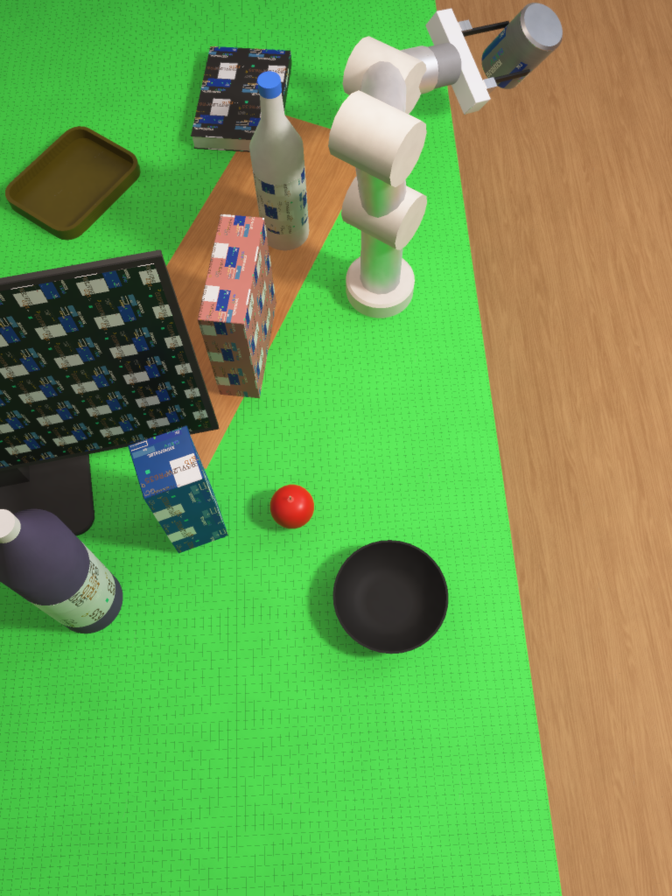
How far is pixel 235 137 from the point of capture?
1390mm

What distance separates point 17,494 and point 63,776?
0.38 m

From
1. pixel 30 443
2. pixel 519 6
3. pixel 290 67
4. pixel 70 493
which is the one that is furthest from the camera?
pixel 519 6

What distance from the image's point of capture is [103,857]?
97.6 cm

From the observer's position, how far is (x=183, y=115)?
4.762 feet

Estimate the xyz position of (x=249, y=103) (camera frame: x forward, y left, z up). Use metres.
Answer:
(1.421, 0.147, 0.587)

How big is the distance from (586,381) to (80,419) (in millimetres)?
1479

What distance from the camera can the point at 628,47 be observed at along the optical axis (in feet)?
8.60

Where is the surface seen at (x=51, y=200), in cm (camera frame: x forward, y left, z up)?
(137.4, 47.0, 40.8)

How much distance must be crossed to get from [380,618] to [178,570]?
27.6 cm

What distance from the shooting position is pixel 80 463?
1172 millimetres

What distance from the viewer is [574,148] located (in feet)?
8.06

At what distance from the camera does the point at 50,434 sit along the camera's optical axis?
1.03 m

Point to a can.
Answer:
[522, 44]

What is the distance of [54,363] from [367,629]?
504 mm

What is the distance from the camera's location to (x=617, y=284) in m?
2.26

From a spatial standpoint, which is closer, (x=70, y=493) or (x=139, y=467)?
(x=139, y=467)

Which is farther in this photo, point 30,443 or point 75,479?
point 75,479

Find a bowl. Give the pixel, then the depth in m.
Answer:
[390, 597], 1.093 m
